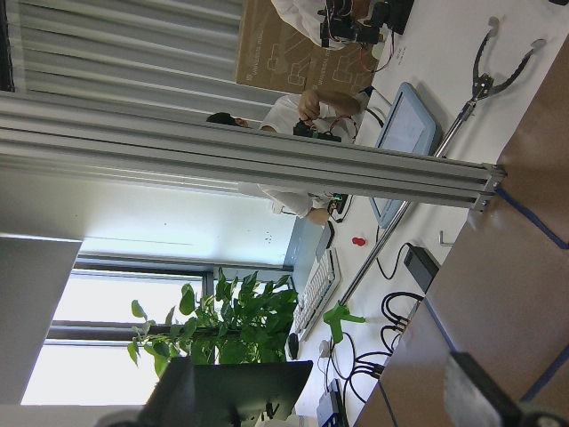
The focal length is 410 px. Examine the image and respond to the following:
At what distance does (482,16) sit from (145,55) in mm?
2856

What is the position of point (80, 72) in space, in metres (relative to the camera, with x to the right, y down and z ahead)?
(-1.540, -1.055, 3.085)

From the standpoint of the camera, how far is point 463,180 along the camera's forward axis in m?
0.567

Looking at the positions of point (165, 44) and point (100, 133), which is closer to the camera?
point (100, 133)

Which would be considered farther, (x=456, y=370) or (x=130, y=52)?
(x=130, y=52)

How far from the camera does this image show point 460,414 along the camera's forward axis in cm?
13.3

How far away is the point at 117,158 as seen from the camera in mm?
474

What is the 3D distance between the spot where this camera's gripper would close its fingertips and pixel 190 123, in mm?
376

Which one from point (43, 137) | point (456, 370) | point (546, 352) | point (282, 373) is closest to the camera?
point (456, 370)

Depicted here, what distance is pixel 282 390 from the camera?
3.650ft

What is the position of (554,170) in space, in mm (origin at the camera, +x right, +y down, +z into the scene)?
(325, -52, 499)

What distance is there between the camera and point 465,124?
0.787m

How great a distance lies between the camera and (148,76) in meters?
3.189

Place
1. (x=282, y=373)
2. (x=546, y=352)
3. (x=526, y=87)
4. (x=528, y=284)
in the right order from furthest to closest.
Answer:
1. (x=282, y=373)
2. (x=526, y=87)
3. (x=528, y=284)
4. (x=546, y=352)

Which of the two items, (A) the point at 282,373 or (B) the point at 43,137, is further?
(A) the point at 282,373

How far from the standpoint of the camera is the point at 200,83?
326.4cm

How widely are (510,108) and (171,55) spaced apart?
293.9 cm

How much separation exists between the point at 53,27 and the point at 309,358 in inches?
113.58

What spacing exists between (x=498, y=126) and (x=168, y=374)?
0.725 m

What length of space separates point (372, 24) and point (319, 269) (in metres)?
0.763

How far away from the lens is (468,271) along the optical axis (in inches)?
24.79

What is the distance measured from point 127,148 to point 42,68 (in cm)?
320.9

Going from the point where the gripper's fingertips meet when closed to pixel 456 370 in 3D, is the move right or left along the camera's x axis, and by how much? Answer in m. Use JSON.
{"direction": "right", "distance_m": 0.044}

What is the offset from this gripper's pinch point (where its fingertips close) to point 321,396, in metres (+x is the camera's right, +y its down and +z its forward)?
(0.099, 0.519, 1.145)

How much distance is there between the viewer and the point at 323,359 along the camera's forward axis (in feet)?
4.468

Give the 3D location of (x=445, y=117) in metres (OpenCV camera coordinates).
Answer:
(0.327, -0.196, 0.849)

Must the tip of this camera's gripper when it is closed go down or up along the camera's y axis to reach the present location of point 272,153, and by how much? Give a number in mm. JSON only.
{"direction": "up", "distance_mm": 130}
